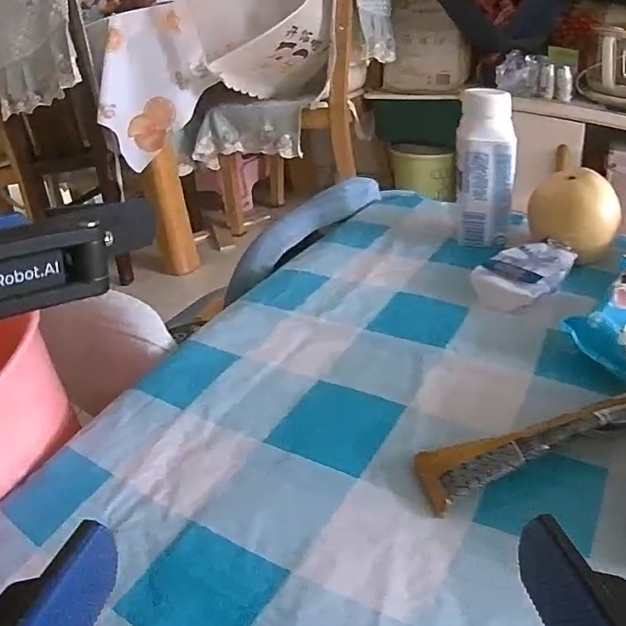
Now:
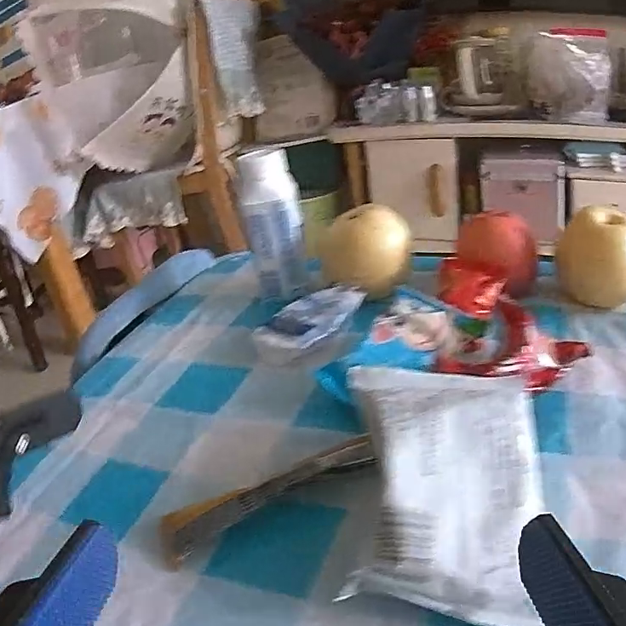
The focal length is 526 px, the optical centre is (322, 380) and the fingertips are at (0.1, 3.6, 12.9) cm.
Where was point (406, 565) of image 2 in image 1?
out of view
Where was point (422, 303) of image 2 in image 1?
out of view
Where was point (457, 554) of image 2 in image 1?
out of view
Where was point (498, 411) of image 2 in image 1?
out of view
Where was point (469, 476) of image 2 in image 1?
out of view
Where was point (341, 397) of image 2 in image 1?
[589, 354]
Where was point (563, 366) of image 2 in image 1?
out of view
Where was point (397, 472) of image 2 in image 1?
out of view
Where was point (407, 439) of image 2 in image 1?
out of view
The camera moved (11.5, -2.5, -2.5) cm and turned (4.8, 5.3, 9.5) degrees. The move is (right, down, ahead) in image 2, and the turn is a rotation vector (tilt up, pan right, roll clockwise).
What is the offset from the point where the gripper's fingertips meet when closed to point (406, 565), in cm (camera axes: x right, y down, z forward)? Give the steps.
Same point in image 1: out of view, so can't triangulate
Depth: about 19.7 cm
Right of the camera: about 3.3 cm
Down from the camera: about 7.3 cm
From the fingertips = (right, down, depth) - fingertips = (3.3, 7.3, 19.7) - (0.1, 3.6, 12.9) = (3.2, 3.7, 6.8) cm
Between the fingers? no
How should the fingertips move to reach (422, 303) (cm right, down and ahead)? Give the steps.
Same point in image 1: out of view, so can't triangulate
Depth: about 36.5 cm
Right of the camera: about 7.1 cm
Down from the camera: about -5.4 cm
From the fingertips = (right, down, depth) - fingertips = (7.1, -5.4, 36.5) - (0.1, 3.6, 12.9) = (7.0, -9.0, 23.6) cm
Between the fingers? no
